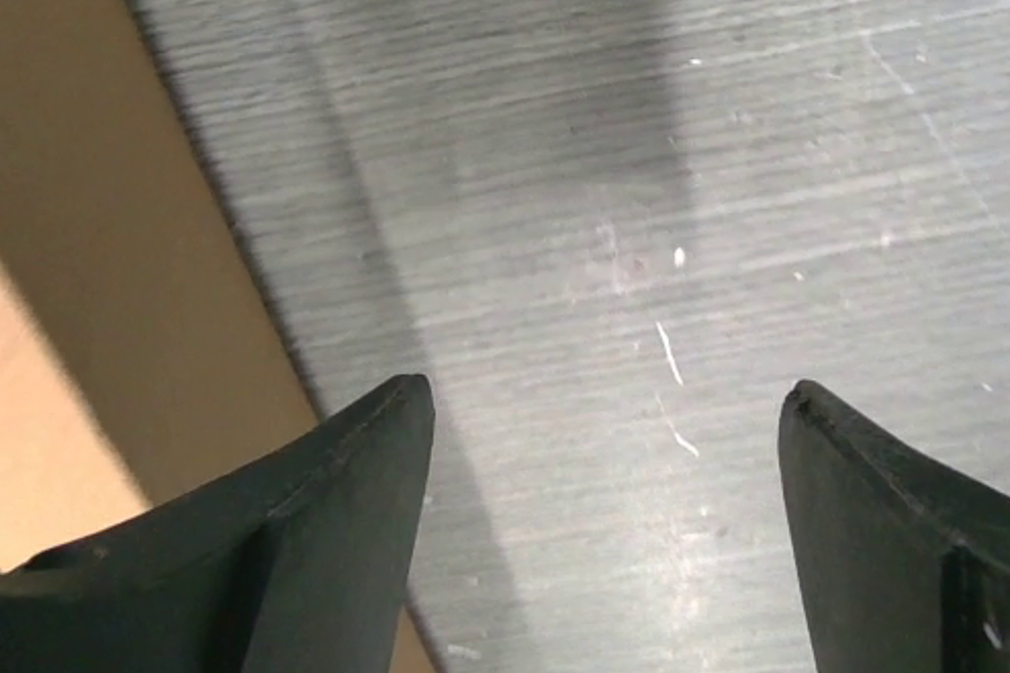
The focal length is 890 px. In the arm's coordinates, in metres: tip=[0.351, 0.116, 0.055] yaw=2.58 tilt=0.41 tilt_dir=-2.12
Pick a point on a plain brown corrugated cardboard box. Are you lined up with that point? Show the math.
Plain brown corrugated cardboard box: at (29, 373)
Where the gripper would land: (603, 279)
Gap right in the picture ≈ -0.084 m
Gap up in the picture ≈ 0.015 m (measured parallel to the ground, though from here the point appears below the landing spot)
Picture right, in the arm's axes = (cos(yaw), sin(yaw)) = (cos(2.58), sin(2.58)) = (-0.846, 0.533)
Picture up, in the arm's axes = (-sin(yaw), cos(yaw)) = (-0.533, -0.846)
Move = gap right × picture right + gap up × picture up = -0.084 × (-0.846, 0.533) + 0.015 × (-0.533, -0.846) = (0.063, -0.057) m
New position = tip + move = (0.351, 0.116) + (0.063, -0.057) = (0.414, 0.059) m
Length of the move = √(0.063² + (-0.057)²) = 0.085 m
Lined up (within 0.02 m)? 0.085 ≥ 0.02, so no
